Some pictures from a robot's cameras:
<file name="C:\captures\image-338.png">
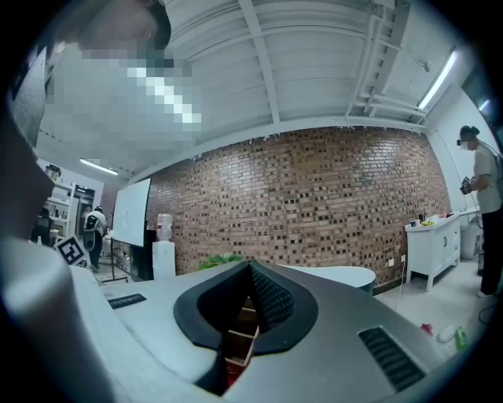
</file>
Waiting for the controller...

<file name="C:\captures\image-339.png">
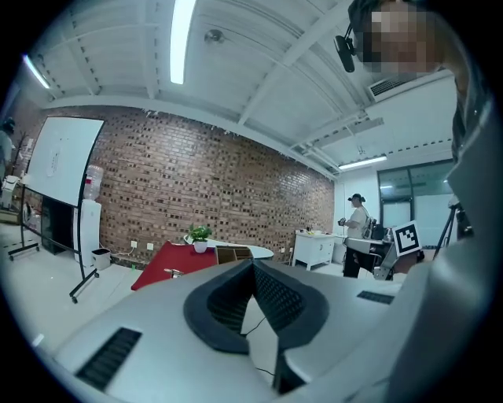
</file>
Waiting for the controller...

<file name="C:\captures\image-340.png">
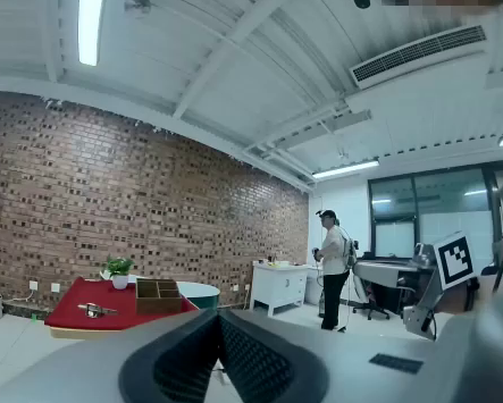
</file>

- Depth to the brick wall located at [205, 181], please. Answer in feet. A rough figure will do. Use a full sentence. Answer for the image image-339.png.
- The image puts the brick wall located at [205, 181] at a depth of 7 feet.
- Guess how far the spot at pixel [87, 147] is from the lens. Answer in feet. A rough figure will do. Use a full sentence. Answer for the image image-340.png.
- The range from the camera to the spot at pixel [87, 147] is 5 feet.
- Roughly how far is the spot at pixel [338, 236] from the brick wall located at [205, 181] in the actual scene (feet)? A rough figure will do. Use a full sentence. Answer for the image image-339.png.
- The distance of the spot at pixel [338, 236] from the brick wall located at [205, 181] is about 13 feet.
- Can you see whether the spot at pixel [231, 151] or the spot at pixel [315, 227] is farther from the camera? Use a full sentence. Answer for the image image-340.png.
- When the spot at pixel [231, 151] and the spot at pixel [315, 227] are compared by camera distance, the farther is the spot at pixel [315, 227].
